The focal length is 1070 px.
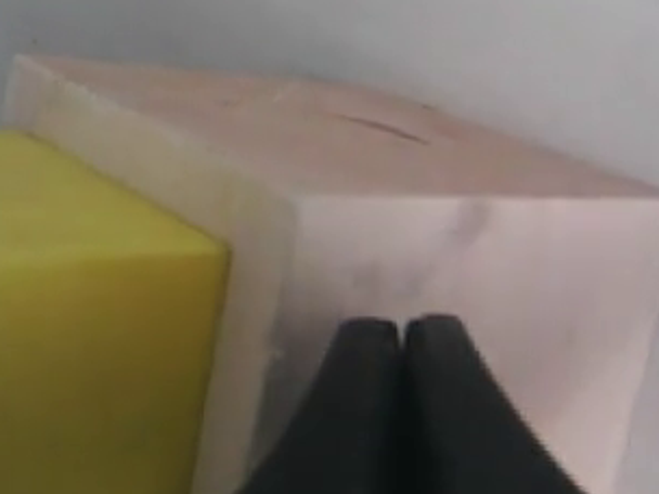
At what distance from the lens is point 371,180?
136mm

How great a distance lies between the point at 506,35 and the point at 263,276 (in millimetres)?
92

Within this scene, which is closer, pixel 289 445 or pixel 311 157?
pixel 289 445

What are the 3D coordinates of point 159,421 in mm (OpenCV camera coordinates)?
(-20, 20, 131)

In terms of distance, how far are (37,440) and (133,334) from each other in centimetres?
1.5

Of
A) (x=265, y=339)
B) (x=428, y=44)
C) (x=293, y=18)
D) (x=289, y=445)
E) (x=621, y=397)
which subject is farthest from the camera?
(x=293, y=18)

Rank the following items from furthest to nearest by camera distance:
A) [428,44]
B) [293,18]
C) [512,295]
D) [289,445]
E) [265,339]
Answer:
[293,18]
[428,44]
[512,295]
[265,339]
[289,445]

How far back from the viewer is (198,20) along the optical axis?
0.902ft

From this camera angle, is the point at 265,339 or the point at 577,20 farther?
the point at 577,20

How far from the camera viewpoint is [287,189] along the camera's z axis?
0.408 feet

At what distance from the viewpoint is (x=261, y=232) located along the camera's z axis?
0.416ft

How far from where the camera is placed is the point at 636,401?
180mm

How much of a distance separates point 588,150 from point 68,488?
10.3cm

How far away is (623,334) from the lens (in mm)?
173

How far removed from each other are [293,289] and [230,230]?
0.039 feet

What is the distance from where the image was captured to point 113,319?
12.3cm

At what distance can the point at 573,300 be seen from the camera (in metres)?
0.161

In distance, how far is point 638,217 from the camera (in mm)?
164

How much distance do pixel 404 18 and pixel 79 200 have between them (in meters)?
0.102

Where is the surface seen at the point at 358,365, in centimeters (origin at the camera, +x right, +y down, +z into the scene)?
(0.3, 1.1, 10.5)

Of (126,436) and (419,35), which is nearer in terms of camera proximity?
(126,436)

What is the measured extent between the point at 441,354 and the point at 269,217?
1.15 inches

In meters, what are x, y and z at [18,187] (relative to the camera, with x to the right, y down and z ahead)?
(-0.039, -0.008, 0.137)
